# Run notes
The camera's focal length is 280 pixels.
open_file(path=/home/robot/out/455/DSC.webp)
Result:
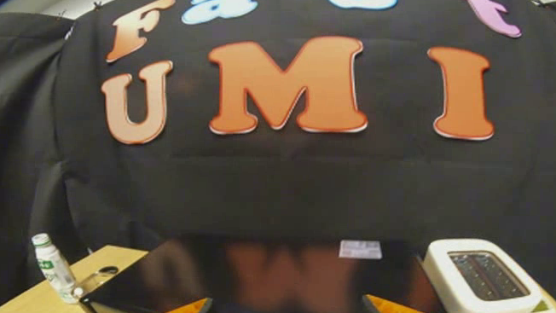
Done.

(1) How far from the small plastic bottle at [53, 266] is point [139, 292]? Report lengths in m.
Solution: Approximately 0.361 metres.
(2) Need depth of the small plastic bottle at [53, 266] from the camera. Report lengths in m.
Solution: Approximately 0.386 metres.
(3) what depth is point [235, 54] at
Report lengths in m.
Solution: Approximately 0.733 metres.
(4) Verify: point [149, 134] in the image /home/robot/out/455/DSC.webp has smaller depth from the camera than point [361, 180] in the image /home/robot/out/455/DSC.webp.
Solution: No.
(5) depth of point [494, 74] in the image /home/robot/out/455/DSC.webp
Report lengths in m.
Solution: Approximately 0.585 metres.
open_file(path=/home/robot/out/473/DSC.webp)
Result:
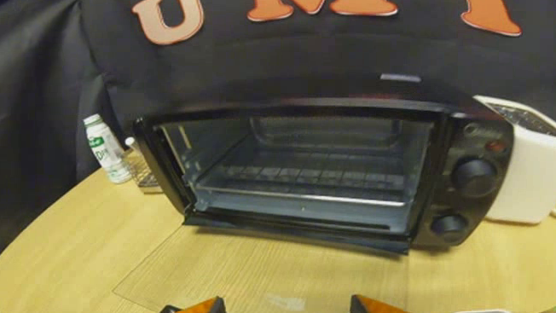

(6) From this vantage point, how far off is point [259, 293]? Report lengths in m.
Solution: Approximately 0.245 metres.
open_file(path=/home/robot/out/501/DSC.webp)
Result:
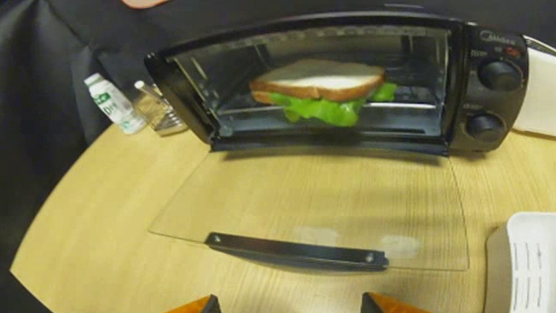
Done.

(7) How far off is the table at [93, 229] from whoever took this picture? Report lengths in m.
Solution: Approximately 0.339 metres.
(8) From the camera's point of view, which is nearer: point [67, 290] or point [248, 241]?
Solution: Point [248, 241].
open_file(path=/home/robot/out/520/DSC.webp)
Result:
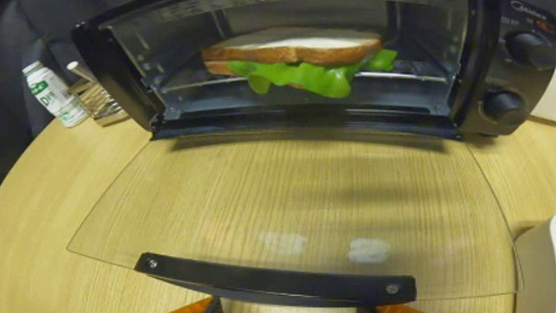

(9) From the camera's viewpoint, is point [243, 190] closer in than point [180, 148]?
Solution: Yes.
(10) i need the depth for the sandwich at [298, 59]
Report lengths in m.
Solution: Approximately 0.184 metres.
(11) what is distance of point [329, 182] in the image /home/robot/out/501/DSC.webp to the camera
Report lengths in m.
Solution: Approximately 0.278 metres.
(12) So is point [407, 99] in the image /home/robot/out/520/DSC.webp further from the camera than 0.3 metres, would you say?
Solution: No.
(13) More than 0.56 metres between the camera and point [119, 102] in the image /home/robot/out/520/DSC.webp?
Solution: No.
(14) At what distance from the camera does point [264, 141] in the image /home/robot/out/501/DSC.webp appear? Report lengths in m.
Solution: Approximately 0.319 metres.
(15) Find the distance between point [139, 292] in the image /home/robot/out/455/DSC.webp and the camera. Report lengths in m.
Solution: Approximately 0.230 metres.
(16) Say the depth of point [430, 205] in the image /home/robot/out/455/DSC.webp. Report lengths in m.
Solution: Approximately 0.661 metres.
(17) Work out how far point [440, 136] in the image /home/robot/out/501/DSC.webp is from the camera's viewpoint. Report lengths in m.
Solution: Approximately 0.253 metres.
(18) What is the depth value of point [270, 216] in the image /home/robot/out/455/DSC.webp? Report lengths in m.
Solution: Approximately 0.773 metres.
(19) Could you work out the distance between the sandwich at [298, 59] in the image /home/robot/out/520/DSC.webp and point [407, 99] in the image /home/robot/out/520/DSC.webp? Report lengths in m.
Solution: Approximately 0.105 metres.
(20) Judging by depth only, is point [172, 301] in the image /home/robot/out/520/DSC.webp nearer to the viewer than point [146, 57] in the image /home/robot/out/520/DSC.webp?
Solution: Yes.
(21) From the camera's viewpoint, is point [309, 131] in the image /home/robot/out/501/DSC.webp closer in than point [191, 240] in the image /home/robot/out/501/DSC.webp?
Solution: No.
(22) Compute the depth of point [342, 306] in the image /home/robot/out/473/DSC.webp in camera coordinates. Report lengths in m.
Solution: Approximately 0.218 metres.
